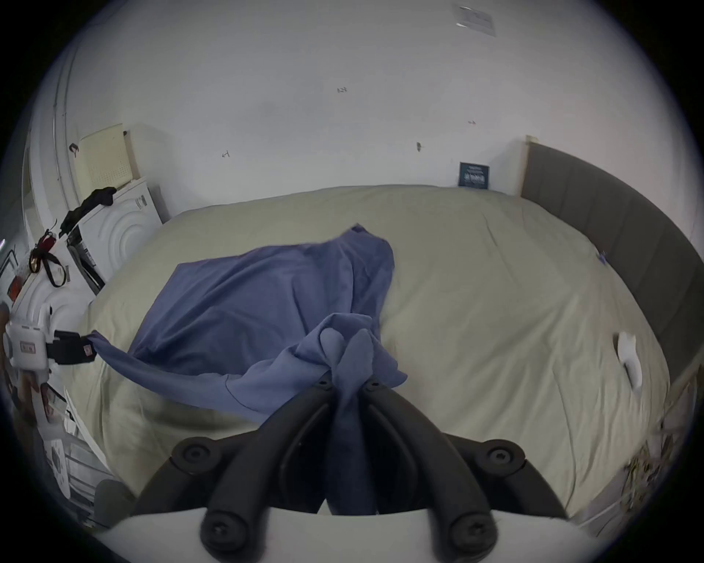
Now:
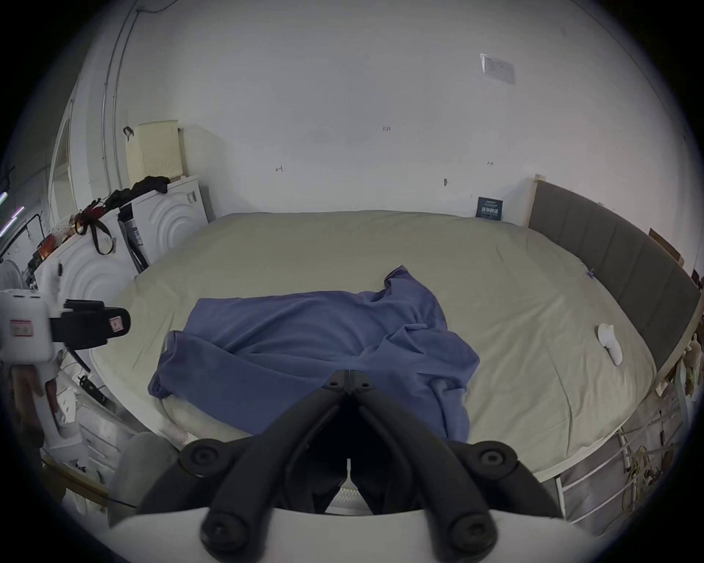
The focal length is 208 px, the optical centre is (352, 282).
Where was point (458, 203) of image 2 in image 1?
[436, 171]
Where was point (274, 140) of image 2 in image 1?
[217, 124]
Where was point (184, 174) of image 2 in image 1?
[135, 178]
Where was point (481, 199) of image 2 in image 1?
[463, 165]
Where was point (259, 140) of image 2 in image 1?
[202, 127]
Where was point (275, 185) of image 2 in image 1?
[223, 173]
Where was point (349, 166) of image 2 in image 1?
[302, 139]
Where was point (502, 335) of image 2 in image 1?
[498, 374]
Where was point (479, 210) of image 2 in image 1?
[462, 178]
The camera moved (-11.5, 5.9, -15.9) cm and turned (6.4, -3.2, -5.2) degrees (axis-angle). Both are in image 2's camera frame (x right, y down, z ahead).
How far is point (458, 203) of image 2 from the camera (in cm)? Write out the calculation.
Match in image 1: (436, 171)
Lens distortion: too large to triangulate
Estimated depth: about 107.2 cm
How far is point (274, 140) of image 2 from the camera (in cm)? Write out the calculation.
Match in image 1: (217, 124)
Lens distortion: too large to triangulate
Estimated depth: about 99.9 cm
